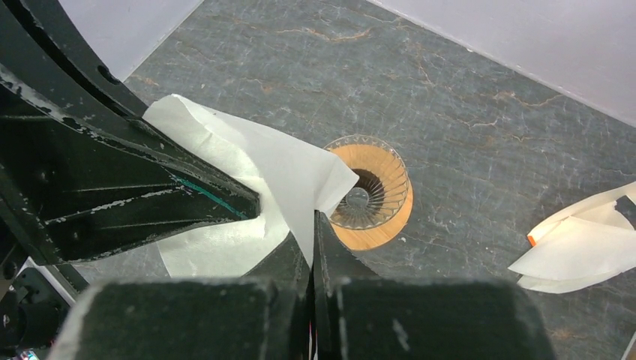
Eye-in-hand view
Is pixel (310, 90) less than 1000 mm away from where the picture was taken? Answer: yes
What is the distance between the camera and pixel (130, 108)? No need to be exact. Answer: 124 mm
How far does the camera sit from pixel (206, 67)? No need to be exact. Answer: 622 mm
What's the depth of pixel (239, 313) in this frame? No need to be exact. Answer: 32 mm
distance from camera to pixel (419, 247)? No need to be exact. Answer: 473 mm
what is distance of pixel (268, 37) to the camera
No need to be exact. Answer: 627 mm
